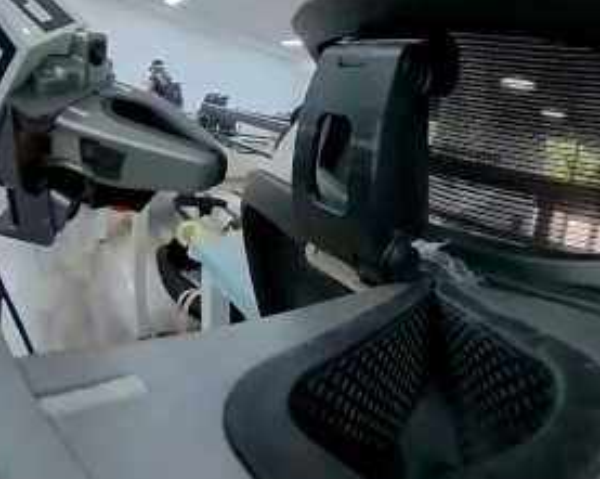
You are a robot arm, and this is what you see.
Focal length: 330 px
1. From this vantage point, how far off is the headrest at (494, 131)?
15.2 cm.
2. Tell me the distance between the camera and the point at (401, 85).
13.3 cm.
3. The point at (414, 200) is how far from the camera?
15.9 cm.
